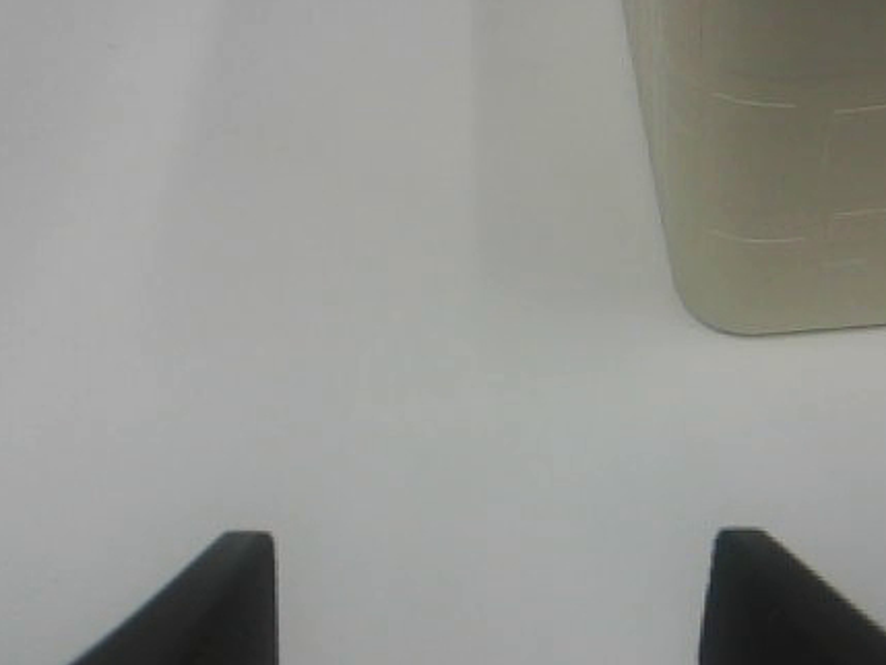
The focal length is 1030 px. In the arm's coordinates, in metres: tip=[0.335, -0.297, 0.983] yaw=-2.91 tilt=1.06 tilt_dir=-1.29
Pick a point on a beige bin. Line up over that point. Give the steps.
Beige bin: at (858, 147)
Going straight down, the gripper lands: below the picture
Error right in the picture ≈ 0.107 m
Error up in the picture ≈ 0.194 m
Picture right, in the arm's axes = (cos(yaw), sin(yaw)) = (cos(-2.91), sin(-2.91)) = (-0.973, -0.230)
Picture up, in the arm's axes = (-sin(yaw), cos(yaw)) = (0.230, -0.973)
Move = error right × picture right + error up × picture up = 0.107 × (-0.973, -0.230) + 0.194 × (0.230, -0.973) = (-0.059, -0.213) m
Goal = tip + move = (0.335, -0.297) + (-0.059, -0.213) = (0.276, -0.510) m
Length of the move = √((-0.059)² + (-0.213)²) = 0.221 m
Lined up before the move (within 0.02 m)? 0.221 ≥ 0.02, so no
